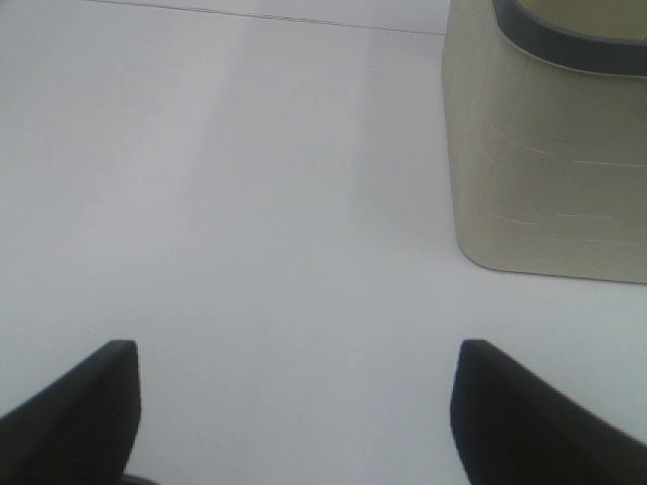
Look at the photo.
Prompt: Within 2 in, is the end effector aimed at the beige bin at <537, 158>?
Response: Nope.

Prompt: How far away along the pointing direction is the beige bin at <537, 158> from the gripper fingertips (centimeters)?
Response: Around 23.0 cm.

